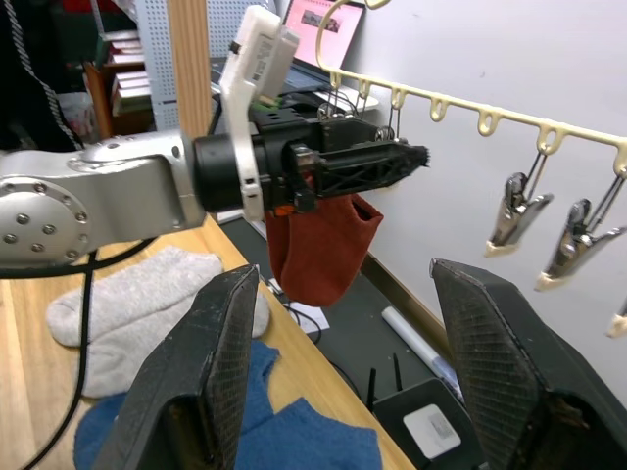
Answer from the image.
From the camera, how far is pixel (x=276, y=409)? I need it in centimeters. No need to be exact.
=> 32cm
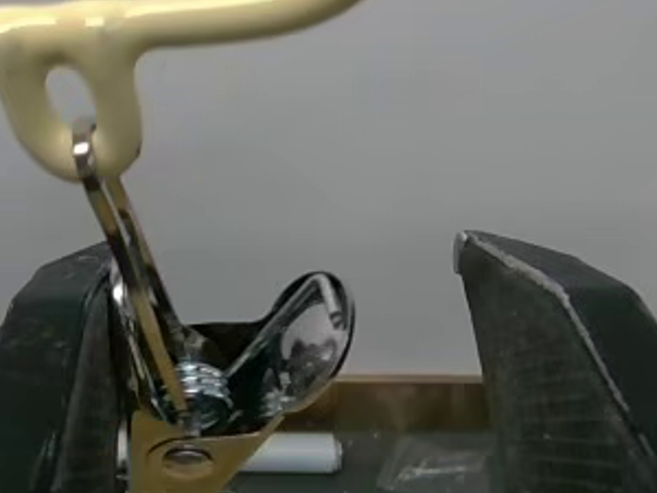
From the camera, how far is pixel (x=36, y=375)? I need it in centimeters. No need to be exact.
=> 7cm
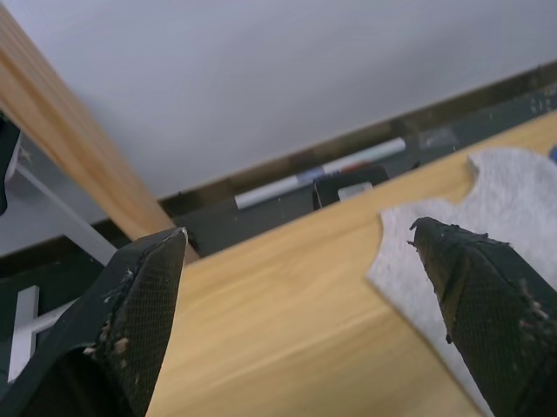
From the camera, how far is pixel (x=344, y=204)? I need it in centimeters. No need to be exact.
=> 31cm
